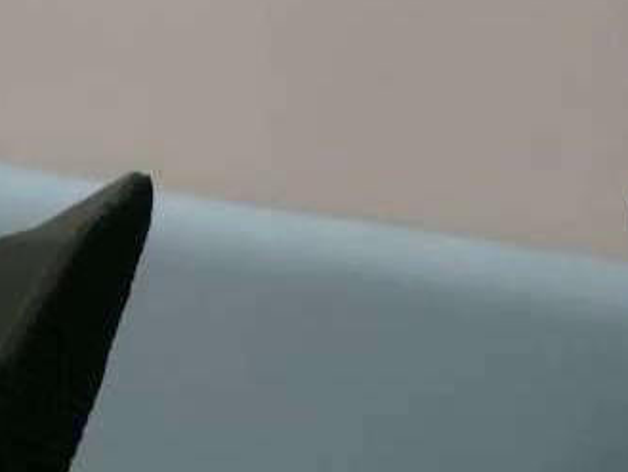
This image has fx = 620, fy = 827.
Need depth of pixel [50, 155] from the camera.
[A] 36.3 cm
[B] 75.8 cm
[B]
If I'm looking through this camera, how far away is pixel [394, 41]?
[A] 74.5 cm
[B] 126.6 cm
[A]
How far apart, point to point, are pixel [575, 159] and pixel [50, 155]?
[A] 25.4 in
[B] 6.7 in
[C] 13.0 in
[A]
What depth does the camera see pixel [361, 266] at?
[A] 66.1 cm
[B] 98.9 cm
[A]
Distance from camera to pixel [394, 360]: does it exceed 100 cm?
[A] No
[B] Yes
[A]
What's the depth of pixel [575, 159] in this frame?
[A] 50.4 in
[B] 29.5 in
[B]
